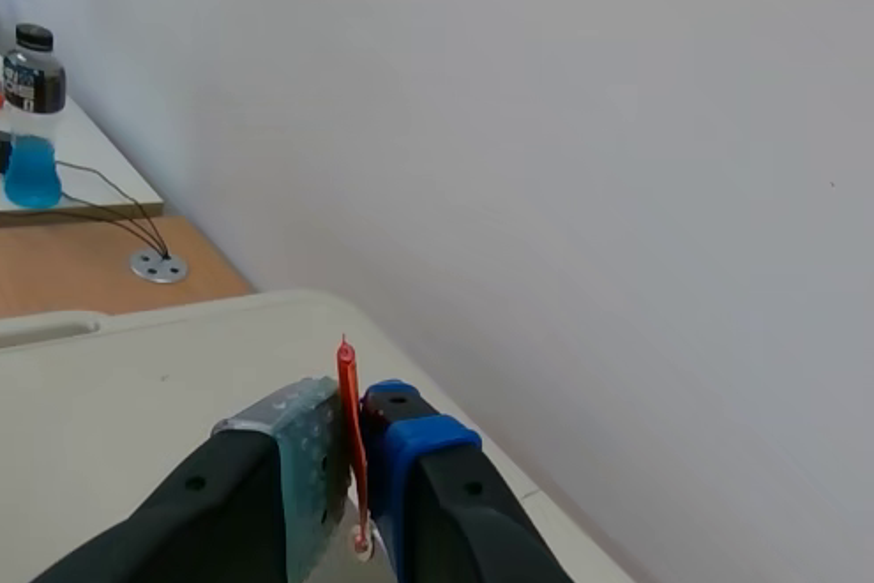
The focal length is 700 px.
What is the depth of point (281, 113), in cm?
82.8
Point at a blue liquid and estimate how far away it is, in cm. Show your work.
Location: (32, 184)
Endpoints: (32, 136), (32, 207)
Size in the image = 207 − 136 = 71 px
True size ≈ 9.2 cm
Distance = focal length × true size ÷ size in the image = 700 × 9.2 ÷ 71 = 90.7 cm
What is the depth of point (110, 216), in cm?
98.6
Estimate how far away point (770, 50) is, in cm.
46.3
